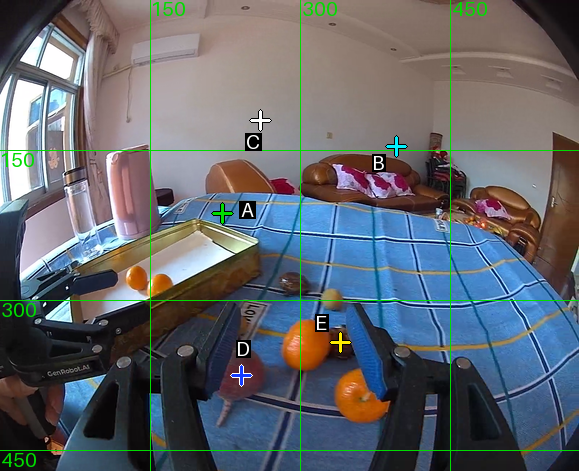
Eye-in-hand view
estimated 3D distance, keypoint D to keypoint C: 270.1 cm
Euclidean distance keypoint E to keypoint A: 39.7 cm
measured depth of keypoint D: 14.1 cm
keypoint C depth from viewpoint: 228.9 cm
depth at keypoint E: 19.4 cm
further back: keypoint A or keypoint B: keypoint B
